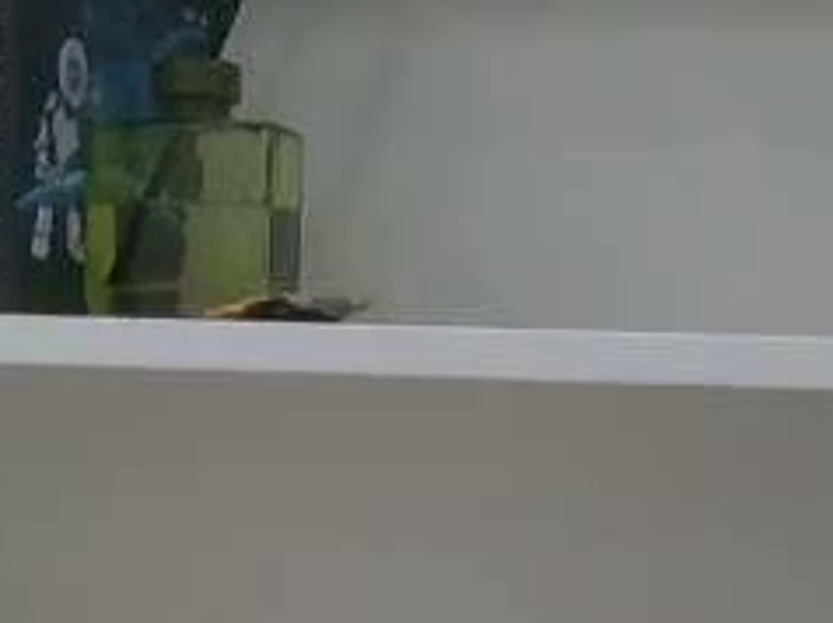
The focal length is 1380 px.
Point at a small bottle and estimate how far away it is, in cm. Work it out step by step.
Position in the image: (194, 187)
Endpoints: (89, 185), (299, 185)
Apparent size = 299 − 89 = 210 px
True size ≈ 9.5 cm
Distance from the camera = focal length × true size ÷ apparent size = 1380 × 9.5 ÷ 210 = 62.4 cm
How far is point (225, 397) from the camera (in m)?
0.75
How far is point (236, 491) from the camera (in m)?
0.75
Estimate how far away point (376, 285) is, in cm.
73.4
